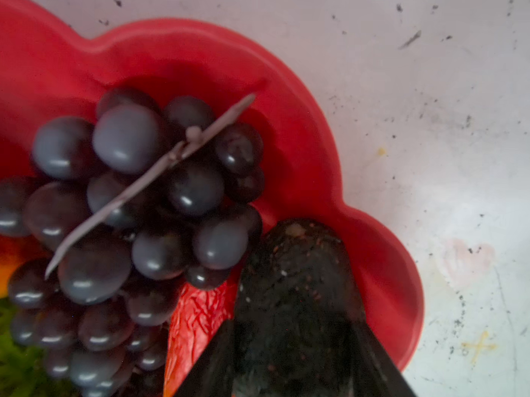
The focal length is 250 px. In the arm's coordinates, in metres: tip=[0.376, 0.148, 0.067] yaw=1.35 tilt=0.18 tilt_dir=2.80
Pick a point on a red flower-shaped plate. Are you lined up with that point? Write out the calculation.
Red flower-shaped plate: pixel (21, 73)
Going straight down, the gripper lands at: (290, 334)
Error right in the image ≈ -0.089 m
Error up in the image ≈ 0.086 m
Image right, in the arm's axes = (cos(yaw), sin(yaw)) = (cos(1.35), sin(1.35)) = (0.219, 0.976)
Image up, in the arm's axes = (-sin(yaw), cos(yaw)) = (-0.976, 0.219)
Move = error right * image right + error up * image up = -0.089 * (0.219, 0.976) + 0.086 * (-0.976, 0.219) = (-0.103, -0.068) m
New position = tip + move = (0.376, 0.148) + (-0.103, -0.068) = (0.273, 0.080) m
Length of the move = sqrt((-0.103)^2 + (-0.068)^2) = 0.123 m
Lined up (within 0.02 m)? 0.123 >= 0.02, so no
